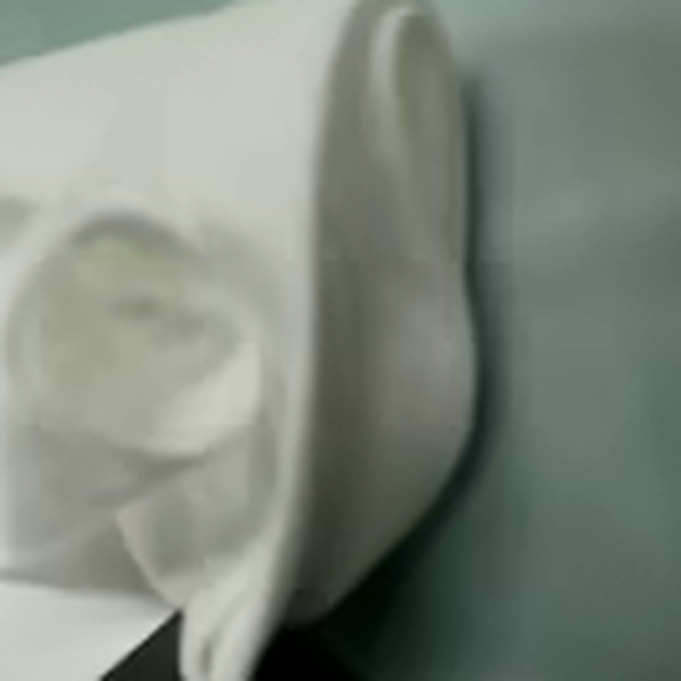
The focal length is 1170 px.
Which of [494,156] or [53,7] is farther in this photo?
[53,7]

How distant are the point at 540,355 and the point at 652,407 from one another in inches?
0.52

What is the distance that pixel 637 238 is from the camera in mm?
123

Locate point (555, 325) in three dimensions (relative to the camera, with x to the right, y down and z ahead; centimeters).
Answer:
(2.3, -0.2, 13.1)

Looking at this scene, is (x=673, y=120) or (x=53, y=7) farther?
(x=53, y=7)

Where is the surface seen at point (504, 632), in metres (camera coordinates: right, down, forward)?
(0.020, 0.035, 0.142)

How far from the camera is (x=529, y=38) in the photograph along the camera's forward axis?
12.5 centimetres

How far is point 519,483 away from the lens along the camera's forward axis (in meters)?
0.14

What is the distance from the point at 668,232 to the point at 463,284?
23 millimetres

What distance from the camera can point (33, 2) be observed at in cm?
17.1

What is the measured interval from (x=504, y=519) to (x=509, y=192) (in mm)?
38

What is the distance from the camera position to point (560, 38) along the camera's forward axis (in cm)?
12.3

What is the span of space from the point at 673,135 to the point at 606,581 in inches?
1.91

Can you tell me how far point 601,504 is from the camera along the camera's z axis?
13.1 cm

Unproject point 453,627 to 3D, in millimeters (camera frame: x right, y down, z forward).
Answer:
(14, 36, 146)

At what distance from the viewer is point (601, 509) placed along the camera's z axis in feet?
0.43

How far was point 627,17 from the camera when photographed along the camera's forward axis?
0.389 ft

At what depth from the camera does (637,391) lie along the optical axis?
0.13m

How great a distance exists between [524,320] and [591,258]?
10mm

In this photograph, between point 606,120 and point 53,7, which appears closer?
point 606,120
